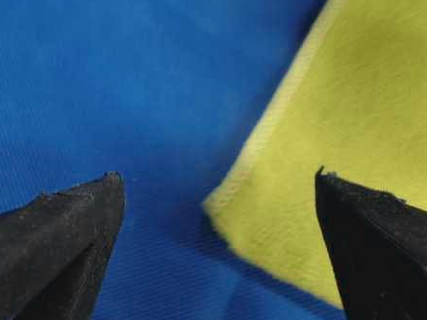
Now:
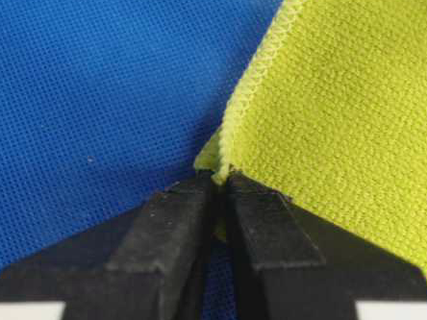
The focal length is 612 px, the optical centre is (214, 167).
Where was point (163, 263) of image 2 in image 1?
on the gripper
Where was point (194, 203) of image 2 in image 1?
on the gripper
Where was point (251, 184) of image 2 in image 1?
on the gripper
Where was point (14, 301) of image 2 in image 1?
moved
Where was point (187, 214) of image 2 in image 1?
on the gripper
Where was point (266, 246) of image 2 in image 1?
on the gripper
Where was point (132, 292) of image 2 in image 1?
on the gripper
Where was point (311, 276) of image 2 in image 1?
on the gripper
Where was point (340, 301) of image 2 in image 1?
on the gripper
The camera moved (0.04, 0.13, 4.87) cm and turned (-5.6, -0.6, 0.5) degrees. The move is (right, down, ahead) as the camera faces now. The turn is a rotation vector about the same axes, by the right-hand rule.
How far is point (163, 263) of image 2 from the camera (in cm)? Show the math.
Same point in image 1: it moves with the camera, so can't triangulate
Depth by eye ~ 9.0 cm
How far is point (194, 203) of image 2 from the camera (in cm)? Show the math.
Same point in image 1: it moves with the camera, so can't triangulate
Depth by eye ~ 11.9 cm
